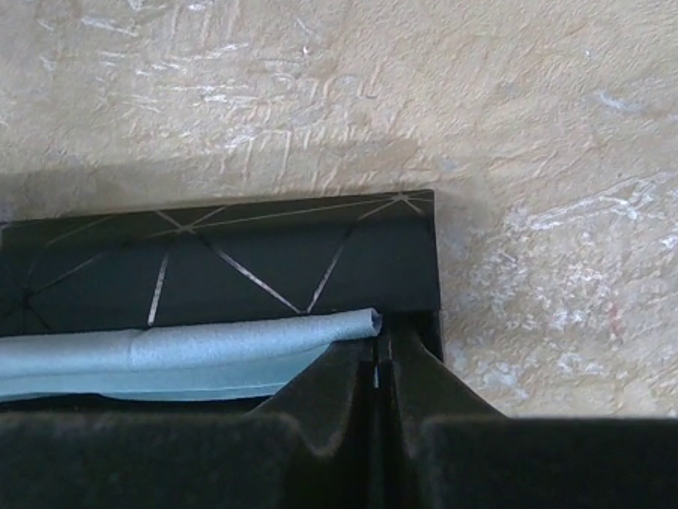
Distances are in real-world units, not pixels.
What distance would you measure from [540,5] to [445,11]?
20mm

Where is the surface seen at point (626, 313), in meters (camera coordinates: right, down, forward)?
(0.072, 0.015, 0.143)

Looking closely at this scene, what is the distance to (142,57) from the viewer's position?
5.48 inches

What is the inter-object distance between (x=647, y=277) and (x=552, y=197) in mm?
32

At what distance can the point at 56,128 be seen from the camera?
14.9cm

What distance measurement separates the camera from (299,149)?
14.1 cm

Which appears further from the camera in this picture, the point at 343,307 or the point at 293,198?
the point at 293,198

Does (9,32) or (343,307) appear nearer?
(343,307)

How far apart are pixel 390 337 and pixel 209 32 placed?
0.08 metres

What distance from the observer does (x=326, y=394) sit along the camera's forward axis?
0.09 meters

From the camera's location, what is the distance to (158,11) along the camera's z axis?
135 millimetres

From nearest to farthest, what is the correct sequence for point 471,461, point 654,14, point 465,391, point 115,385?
point 471,461, point 465,391, point 654,14, point 115,385

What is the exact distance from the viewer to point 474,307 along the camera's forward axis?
0.15m

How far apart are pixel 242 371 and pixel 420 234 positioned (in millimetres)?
50

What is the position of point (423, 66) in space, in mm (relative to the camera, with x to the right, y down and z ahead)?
(19, -42, 130)

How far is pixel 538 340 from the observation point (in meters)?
0.15

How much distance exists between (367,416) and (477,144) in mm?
74

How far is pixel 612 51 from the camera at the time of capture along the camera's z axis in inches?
4.82

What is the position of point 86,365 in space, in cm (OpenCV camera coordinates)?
(-5.4, 2.4, 13.1)

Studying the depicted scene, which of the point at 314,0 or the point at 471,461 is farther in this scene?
the point at 314,0

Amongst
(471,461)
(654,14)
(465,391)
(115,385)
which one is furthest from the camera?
(115,385)

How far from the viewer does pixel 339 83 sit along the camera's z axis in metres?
0.13
